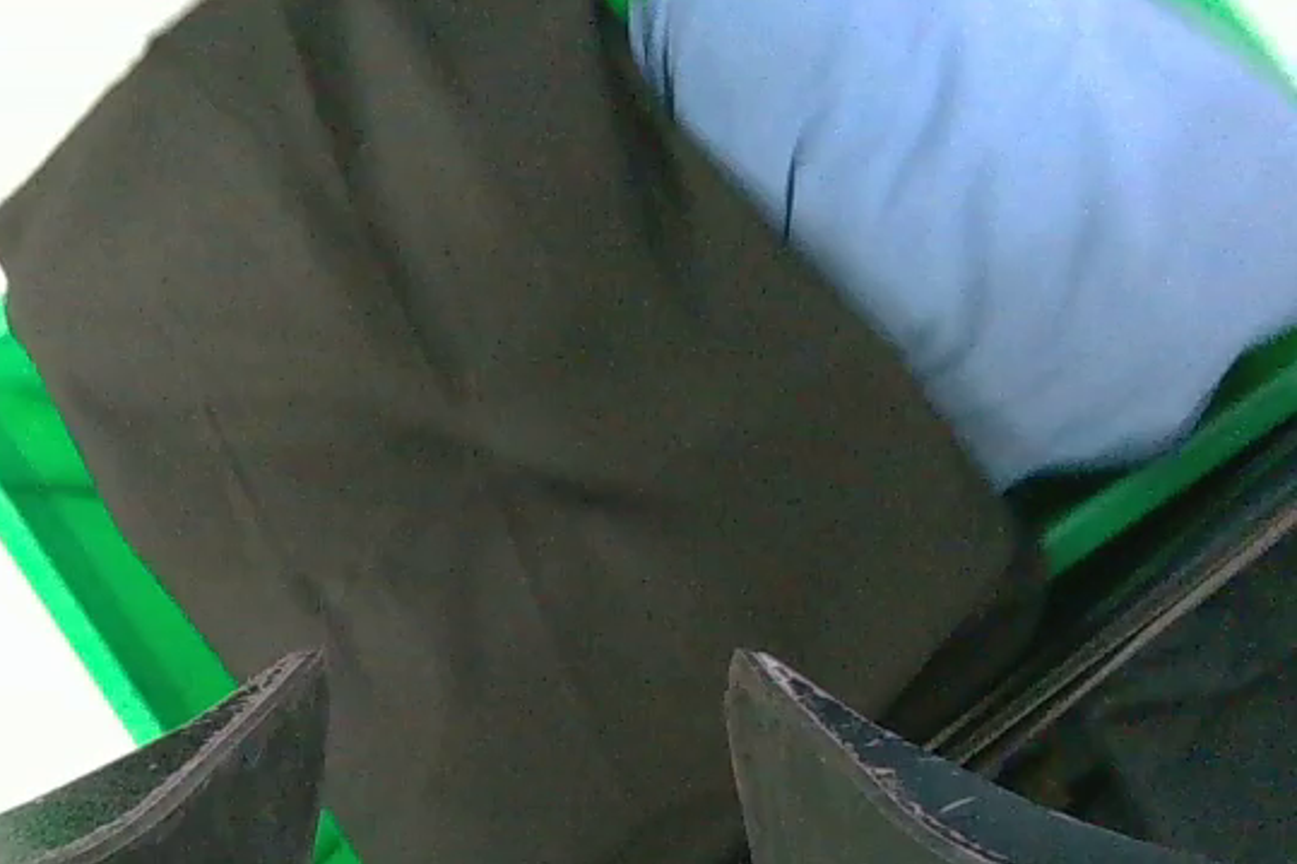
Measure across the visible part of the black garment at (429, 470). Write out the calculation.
Actual size: about 19.1 cm
Endpoints: (216, 648), (747, 206)
Size in the image = sqrt((747 - 216)^2 + (648 - 206)^2) = 691 px
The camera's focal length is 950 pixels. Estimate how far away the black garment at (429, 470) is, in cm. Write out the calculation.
Depth = focal length * actual size / size in the image = 950 * 19.1 / 691 = 26.3 cm
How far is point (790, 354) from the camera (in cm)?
23.9
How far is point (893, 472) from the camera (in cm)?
23.4
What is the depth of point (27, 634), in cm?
34.4
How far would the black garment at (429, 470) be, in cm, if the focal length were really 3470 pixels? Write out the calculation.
Depth = focal length * actual size / size in the image = 3470 * 19.1 / 691 = 95.9 cm
